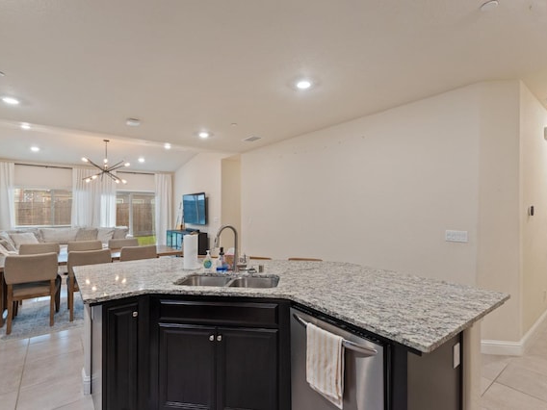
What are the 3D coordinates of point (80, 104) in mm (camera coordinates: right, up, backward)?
(-2137, 1112, -3133)

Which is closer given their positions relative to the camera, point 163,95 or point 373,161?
point 163,95

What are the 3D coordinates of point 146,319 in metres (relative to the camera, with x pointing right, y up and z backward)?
(-0.79, -0.71, -1.77)

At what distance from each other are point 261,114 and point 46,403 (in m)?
3.34

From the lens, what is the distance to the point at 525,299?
2.88 meters

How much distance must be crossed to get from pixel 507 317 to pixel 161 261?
3.30 m

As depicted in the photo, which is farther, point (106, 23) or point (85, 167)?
point (85, 167)

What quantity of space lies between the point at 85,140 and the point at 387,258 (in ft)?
20.8

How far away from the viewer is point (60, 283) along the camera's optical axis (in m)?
3.81

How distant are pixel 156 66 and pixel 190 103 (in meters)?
0.82

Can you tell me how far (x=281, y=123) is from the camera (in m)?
3.95

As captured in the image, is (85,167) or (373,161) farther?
(85,167)

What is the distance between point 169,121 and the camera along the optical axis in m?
3.81

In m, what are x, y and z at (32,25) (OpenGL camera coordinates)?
(-1.54, 1.15, -1.80)

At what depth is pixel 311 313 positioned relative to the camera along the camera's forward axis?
1.54 metres

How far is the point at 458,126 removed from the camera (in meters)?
2.84

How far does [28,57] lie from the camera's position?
7.14 feet

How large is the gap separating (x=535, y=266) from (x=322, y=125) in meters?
2.93

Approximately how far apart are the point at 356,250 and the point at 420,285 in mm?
1852

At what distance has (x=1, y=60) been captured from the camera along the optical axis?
2.21 m

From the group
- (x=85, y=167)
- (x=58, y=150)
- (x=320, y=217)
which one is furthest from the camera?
(x=85, y=167)

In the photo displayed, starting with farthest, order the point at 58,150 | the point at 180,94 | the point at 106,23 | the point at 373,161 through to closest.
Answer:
the point at 58,150 → the point at 373,161 → the point at 180,94 → the point at 106,23

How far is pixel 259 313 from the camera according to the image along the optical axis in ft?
5.54
